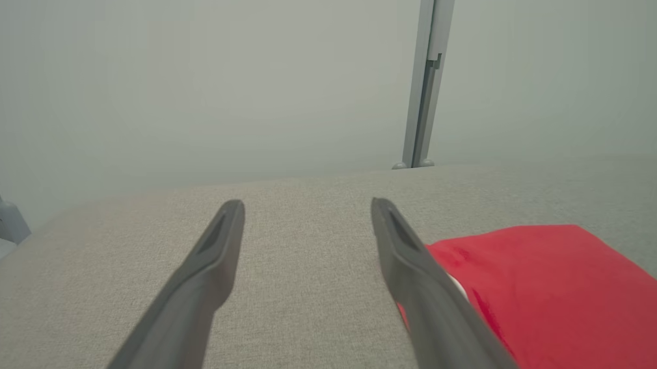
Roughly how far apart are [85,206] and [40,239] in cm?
7.6

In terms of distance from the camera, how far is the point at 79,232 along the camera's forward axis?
391mm

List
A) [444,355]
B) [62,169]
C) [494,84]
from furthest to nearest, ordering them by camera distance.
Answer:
1. [494,84]
2. [62,169]
3. [444,355]

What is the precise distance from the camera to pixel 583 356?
21.7cm

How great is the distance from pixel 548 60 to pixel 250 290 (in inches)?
33.18

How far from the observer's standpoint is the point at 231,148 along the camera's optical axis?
2.357 ft

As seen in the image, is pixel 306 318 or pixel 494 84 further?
pixel 494 84

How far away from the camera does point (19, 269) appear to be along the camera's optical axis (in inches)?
13.20

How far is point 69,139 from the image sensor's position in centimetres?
63.2

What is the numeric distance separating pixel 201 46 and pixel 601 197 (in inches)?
27.21

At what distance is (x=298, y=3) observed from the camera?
23.66 inches

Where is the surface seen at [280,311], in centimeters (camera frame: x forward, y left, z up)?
(27.4, 4.0, -10.6)

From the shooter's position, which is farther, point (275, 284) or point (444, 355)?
point (275, 284)

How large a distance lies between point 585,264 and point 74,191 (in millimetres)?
890

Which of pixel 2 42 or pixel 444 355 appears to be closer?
pixel 444 355

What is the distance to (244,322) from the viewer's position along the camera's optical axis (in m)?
0.266

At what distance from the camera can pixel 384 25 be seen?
0.657 metres

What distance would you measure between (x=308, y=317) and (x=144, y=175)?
0.604 m

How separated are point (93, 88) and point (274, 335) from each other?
0.618 metres

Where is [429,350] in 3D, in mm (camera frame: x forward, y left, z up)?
(67, -20, -33)

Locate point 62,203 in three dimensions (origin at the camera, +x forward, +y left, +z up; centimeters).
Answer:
(69.9, 60.7, -4.5)

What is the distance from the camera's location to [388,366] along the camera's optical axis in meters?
0.238

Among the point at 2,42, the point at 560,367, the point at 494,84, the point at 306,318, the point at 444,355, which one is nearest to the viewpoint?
the point at 444,355
